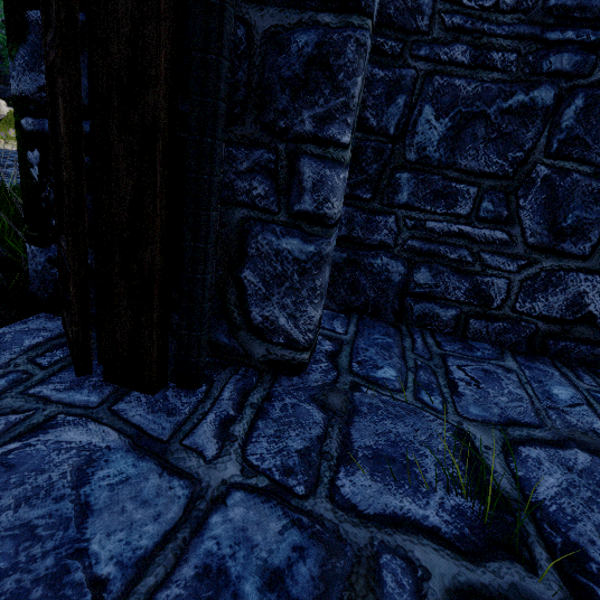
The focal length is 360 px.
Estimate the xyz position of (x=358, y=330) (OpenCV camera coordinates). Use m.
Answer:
(0.59, 0.31, 3.62)

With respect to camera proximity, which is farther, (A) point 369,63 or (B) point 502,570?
(A) point 369,63

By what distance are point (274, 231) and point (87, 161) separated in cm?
141

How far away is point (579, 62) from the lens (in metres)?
2.94

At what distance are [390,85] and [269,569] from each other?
3.69m

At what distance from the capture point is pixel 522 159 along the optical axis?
324 cm

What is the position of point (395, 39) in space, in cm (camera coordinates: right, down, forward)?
(86, -232, 315)

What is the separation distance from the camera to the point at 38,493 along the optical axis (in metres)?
1.51

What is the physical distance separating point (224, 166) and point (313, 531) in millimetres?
2039

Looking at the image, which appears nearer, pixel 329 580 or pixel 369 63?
pixel 329 580

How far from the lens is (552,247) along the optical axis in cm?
341

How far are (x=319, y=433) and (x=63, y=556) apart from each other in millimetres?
1273

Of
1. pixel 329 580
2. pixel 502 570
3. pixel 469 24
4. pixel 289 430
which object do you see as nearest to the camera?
pixel 329 580

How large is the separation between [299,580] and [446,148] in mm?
3468

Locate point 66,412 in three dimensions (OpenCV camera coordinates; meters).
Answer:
(-1.27, 0.61, 1.97)

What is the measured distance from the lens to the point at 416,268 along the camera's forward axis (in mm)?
3749

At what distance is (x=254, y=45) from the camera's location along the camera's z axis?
6.57 ft

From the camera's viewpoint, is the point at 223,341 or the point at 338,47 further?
the point at 223,341

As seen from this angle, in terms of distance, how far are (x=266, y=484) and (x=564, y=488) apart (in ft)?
5.45

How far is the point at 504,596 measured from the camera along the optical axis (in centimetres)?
142

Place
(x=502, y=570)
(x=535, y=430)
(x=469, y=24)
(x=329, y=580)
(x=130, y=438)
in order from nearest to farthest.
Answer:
(x=329, y=580) → (x=502, y=570) → (x=130, y=438) → (x=535, y=430) → (x=469, y=24)

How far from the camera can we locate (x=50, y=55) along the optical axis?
187 cm

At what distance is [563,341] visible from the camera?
3.64m
